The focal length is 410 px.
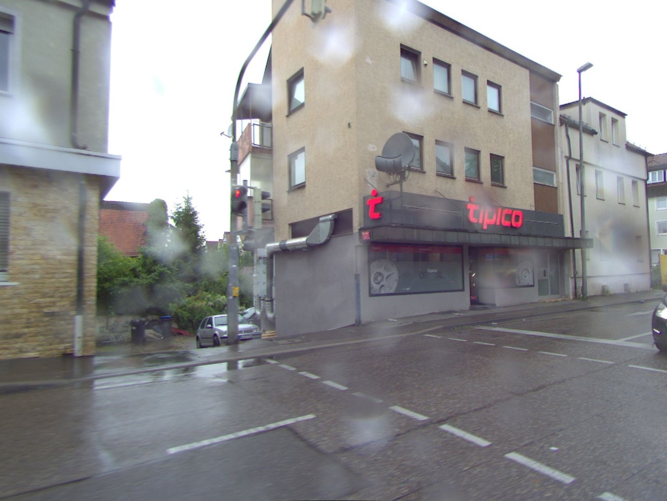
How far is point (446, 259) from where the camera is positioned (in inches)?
572

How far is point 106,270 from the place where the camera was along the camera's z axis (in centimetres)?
2256

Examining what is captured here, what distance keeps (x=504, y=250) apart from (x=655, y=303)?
9148 mm

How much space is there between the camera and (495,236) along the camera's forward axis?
1335cm

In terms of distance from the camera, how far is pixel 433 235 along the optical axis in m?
11.7

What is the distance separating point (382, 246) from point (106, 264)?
57.0 feet

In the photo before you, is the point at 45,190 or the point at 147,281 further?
the point at 147,281

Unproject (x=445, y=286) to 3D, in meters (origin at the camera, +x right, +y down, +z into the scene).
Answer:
(3.75, 1.15, 13.63)

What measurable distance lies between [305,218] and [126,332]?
13480 millimetres

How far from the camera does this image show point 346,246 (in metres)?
12.0

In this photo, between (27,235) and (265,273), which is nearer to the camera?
(27,235)

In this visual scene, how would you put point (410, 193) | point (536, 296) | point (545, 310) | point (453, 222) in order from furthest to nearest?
point (536, 296)
point (545, 310)
point (453, 222)
point (410, 193)

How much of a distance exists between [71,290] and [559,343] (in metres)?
9.19

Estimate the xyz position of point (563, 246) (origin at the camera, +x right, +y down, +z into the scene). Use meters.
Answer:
(10.28, -0.18, 18.18)

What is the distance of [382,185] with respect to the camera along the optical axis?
479 inches

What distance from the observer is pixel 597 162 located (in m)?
20.2

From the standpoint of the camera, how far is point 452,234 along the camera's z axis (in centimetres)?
1223

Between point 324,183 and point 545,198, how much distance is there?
1076 centimetres

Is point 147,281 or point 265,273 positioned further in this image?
point 147,281

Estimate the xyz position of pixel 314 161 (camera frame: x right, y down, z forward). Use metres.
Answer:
(-0.59, -2.77, 13.40)

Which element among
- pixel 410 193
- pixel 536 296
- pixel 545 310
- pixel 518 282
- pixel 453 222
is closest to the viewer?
pixel 410 193

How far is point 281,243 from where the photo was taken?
570 inches

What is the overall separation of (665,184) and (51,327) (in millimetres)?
57397
